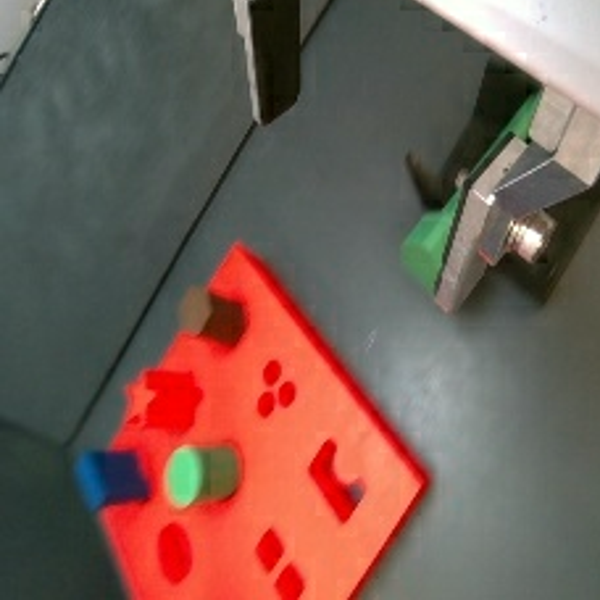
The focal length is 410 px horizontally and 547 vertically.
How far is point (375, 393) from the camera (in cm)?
36.2
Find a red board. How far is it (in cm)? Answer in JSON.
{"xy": [327, 485], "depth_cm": 32.6}
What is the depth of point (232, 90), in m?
0.460
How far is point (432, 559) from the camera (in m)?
0.317
